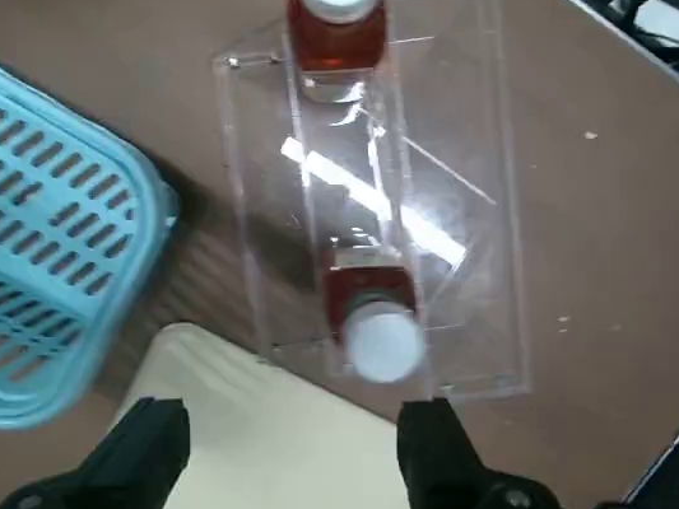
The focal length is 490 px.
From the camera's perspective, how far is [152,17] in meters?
0.491

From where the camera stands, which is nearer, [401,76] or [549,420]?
[401,76]

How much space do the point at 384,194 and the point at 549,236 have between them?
0.603 feet

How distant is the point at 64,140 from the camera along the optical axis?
1.640 feet

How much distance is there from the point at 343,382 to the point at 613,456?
0.323 metres

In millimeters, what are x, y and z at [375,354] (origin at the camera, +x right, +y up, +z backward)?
(18, -51, -251)

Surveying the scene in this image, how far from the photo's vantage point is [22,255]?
51.2 centimetres

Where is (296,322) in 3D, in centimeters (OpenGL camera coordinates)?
(-4.7, -7.4, -53.3)

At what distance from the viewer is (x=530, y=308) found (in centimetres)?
54.1

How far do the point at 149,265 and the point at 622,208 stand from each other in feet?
1.567

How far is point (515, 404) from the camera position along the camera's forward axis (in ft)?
1.820

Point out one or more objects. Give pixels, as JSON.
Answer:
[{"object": "clear beverage shelf", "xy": [424, 173]}]

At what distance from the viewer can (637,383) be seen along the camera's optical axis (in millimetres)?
556

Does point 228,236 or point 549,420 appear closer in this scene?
point 228,236

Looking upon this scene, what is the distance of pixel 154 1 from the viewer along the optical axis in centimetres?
48.9

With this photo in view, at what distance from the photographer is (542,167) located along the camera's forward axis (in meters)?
0.523

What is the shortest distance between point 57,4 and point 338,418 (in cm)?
52.2

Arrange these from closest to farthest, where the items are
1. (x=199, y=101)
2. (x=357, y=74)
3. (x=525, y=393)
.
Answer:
(x=357, y=74) < (x=199, y=101) < (x=525, y=393)
